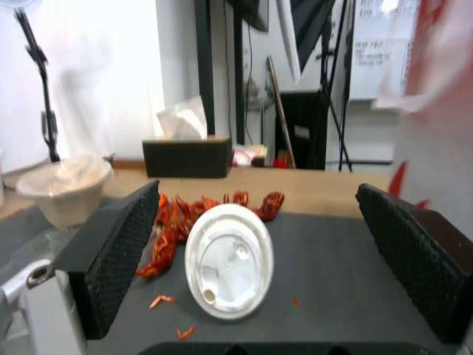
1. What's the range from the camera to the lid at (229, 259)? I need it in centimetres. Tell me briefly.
The range from the camera to the lid at (229, 259) is 23.4 cm.
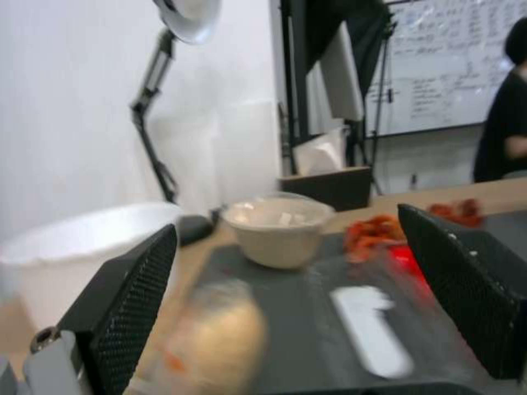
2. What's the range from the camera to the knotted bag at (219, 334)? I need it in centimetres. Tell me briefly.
The range from the camera to the knotted bag at (219, 334) is 21.2 cm.
